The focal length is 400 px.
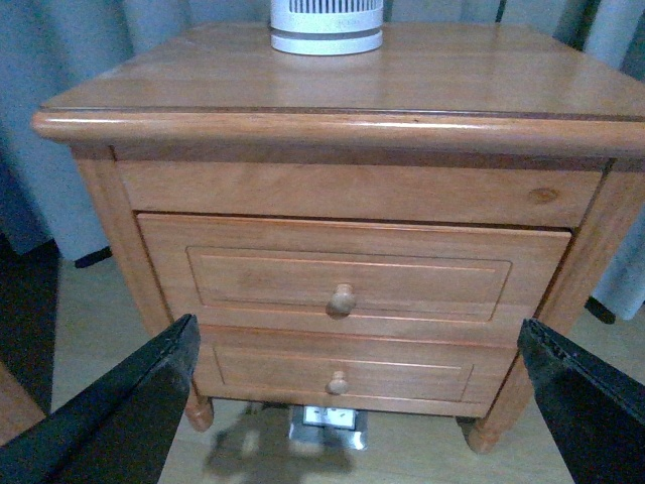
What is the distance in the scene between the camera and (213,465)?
1.880ft

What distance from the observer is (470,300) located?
0.378 m

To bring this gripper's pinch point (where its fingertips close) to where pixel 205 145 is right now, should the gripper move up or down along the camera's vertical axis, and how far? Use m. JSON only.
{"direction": "up", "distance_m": 0.096}

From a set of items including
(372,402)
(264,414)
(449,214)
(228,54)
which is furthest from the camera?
(264,414)

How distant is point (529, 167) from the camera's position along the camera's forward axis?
0.286 metres

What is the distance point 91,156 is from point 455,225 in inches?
11.75

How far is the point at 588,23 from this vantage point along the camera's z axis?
1.757 ft

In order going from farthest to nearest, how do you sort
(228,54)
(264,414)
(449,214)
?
(264,414), (228,54), (449,214)

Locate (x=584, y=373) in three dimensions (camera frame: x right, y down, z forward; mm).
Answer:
(52, 25, 79)

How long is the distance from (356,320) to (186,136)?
237mm

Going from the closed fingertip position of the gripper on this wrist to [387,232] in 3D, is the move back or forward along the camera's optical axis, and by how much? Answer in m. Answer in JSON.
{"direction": "forward", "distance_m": 0.235}

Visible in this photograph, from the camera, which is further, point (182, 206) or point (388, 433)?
point (388, 433)

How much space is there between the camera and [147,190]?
332 millimetres

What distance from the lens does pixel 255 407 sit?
2.115 ft

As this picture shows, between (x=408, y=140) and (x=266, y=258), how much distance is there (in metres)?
0.169

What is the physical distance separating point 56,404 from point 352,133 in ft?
2.211

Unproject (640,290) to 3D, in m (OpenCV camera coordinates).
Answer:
(0.580, 0.078, 0.726)

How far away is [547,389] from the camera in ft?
0.298

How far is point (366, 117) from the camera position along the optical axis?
0.874 feet

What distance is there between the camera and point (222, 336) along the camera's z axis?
447 millimetres

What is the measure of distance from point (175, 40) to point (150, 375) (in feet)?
1.717

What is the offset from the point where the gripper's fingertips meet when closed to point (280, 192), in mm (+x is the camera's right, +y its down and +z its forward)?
(-42, -66, 218)

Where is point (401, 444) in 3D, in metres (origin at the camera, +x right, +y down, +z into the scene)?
(0.118, 0.290, 0.592)

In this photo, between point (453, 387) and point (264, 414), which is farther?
point (264, 414)

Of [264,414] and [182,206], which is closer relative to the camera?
[182,206]

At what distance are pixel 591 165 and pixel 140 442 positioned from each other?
31.8cm

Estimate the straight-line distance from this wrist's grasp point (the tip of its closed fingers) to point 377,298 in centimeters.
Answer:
29.0
